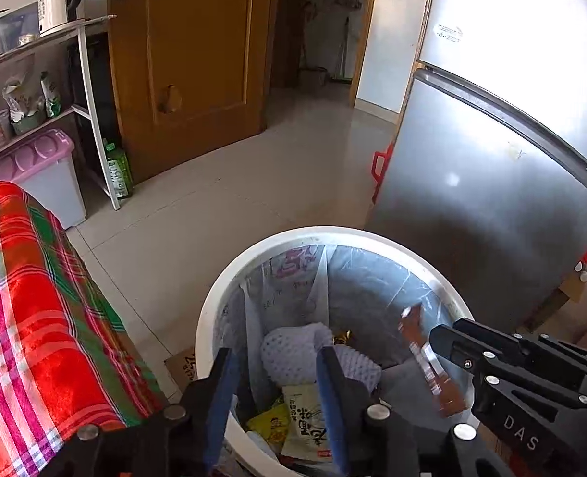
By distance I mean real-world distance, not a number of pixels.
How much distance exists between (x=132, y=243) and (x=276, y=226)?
1.628 feet

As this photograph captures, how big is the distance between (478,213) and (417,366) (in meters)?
0.387

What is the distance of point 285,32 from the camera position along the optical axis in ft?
7.212

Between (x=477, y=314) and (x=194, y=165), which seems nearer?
(x=477, y=314)

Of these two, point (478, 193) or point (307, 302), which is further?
point (478, 193)

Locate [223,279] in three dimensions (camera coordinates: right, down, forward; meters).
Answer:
(-0.054, 0.031, 0.223)

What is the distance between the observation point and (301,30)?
2.305 meters

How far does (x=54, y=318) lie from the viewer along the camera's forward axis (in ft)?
0.467

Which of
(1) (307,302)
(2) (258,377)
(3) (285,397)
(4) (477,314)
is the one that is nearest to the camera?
(3) (285,397)

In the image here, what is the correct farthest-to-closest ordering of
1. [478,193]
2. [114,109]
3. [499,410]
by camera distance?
[114,109], [478,193], [499,410]

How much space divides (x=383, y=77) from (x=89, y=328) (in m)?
2.414

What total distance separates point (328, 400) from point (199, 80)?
1.298m

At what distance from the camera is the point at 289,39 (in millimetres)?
2265

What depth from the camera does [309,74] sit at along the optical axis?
265.9 centimetres

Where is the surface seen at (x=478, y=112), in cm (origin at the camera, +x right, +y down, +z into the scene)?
(33.4, -24.0, 42.6)

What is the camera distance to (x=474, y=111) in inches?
16.92

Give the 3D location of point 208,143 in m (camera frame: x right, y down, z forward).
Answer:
(-0.388, -0.456, 1.304)

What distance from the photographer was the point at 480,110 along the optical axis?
16.59 inches

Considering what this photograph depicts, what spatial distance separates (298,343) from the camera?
271 mm

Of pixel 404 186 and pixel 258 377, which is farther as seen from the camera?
pixel 404 186

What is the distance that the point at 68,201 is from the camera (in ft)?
2.647

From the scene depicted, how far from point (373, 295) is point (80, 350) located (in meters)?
0.284

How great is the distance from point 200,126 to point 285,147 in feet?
1.509
